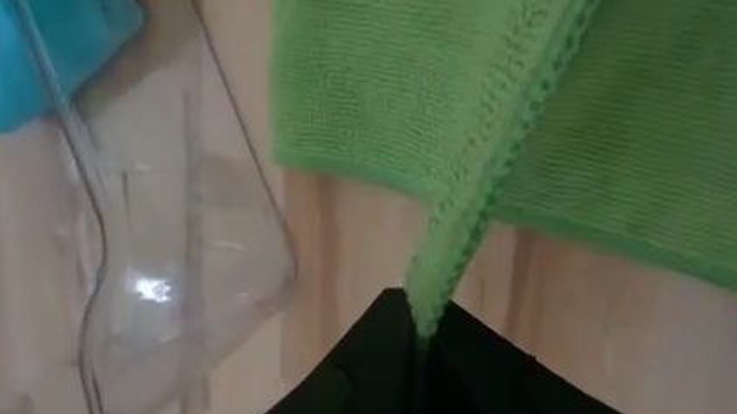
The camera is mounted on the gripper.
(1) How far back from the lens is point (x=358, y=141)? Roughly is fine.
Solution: 20 cm, roughly.
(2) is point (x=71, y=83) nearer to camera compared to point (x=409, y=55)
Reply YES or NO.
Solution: NO
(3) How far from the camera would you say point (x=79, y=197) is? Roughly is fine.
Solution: Maybe 28 cm.
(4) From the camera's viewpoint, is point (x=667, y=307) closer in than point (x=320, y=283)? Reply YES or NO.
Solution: YES
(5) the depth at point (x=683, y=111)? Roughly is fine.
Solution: Roughly 16 cm.
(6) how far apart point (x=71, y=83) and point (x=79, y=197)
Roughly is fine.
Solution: It comes to 6 cm.
